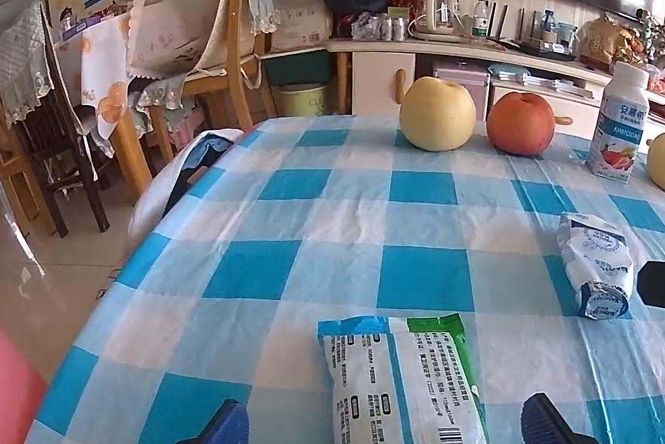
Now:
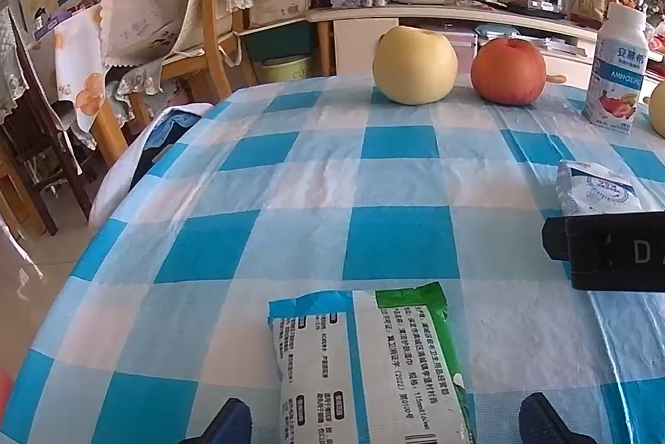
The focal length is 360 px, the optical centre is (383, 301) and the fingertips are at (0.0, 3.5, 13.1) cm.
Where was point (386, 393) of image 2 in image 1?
[421, 397]
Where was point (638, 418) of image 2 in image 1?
[617, 429]
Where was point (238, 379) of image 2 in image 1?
[290, 383]
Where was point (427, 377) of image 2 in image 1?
[451, 386]
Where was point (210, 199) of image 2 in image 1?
[251, 226]
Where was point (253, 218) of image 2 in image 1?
[295, 248]
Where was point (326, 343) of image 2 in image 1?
[372, 357]
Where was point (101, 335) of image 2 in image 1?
[148, 339]
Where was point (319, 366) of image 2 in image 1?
[368, 374]
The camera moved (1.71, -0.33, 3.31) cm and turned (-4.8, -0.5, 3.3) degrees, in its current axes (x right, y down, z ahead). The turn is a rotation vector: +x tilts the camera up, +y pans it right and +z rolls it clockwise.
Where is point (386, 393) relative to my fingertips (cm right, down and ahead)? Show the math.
In image 1: (421, 397)
Lens distortion: small
With the camera's turn undone = (421, 397) rotated by (4.8, 0.5, -3.3) degrees = (428, 363)
Parallax in x = 428 − 386 = 42 px
Pixels from centre = 428 − 383 = 45 px
Depth = (focal length × move right − pixels from centre × move ahead) / parallax = (360 × 1.71 − 45 × 3.31) / 42 = (615.6 − 148.95) / 42 = 466.65 / 42 = 11.1 cm
Right of the camera = (x − centre x) × depth / focal length = (386 − 383) × 11.1 / 360 = 0.1 cm
Down from the camera = (y − centre y) × depth / focal length = (393 − 301) × 11.1 / 360 = 2.8 cm
From the fingertips = (right, down, depth) − fingertips = (0.1, 2.8, 11.1) − (0.0, 3.5, 13.1) = (0.1, -0.7, -2.0) cm
Between the fingers? maybe
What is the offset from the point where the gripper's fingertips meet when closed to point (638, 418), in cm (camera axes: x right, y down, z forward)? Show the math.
In image 1: (617, 429)
Lens distortion: large, but it mostly cancels out here
With the camera's turn undone = (617, 429) rotated by (4.8, 0.5, -3.3) degrees = (622, 383)
Parallax in y = 383 − 418 = -35 px
Pixels from centre = 383 − 301 = 82 px
Depth = (focal length × move down − pixels from centre × move ahead) / parallax = (360 × (-0.33) − 82 × 3.31) / (-35) = (-118.8 − 271.42) / (-35) = -390.22 / (-35) = 11.1 cm
Right of the camera ≈ 10.1 cm
Down from the camera ≈ 4.6 cm
From the fingertips = (right, down, depth) − fingertips = (10.1, 4.6, 11.1) − (0.0, 3.5, 13.1) = (10.1, 1.1, -2.0) cm
Between the fingers? no
